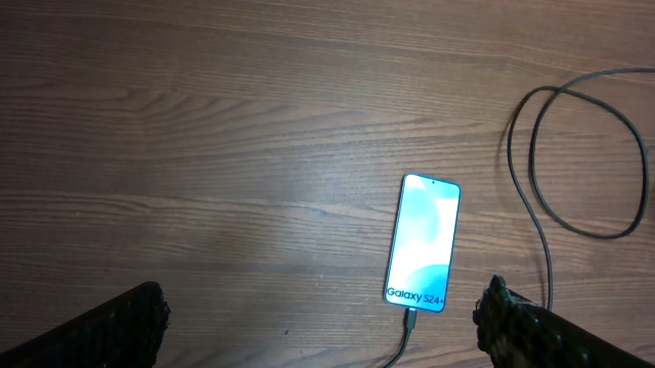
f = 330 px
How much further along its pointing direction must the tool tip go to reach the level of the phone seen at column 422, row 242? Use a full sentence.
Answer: Counting only the direction the gripper points, the phone seen at column 422, row 242 is ahead of the jaw tips by 25.9 centimetres.
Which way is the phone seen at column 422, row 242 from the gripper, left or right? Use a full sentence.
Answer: With respect to the fingers, the phone seen at column 422, row 242 is located on the right.
